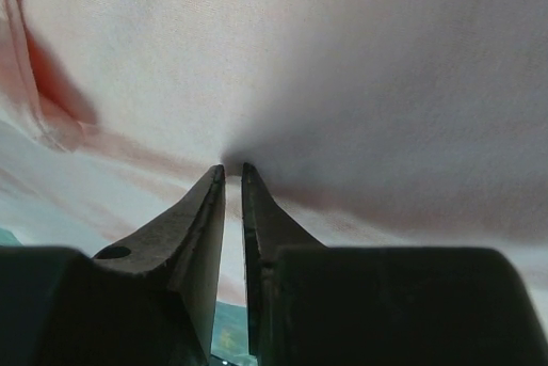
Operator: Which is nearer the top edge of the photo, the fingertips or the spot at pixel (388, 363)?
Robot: the fingertips
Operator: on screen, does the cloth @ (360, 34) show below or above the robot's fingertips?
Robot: above
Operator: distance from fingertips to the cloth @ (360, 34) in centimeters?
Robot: about 7.5 cm
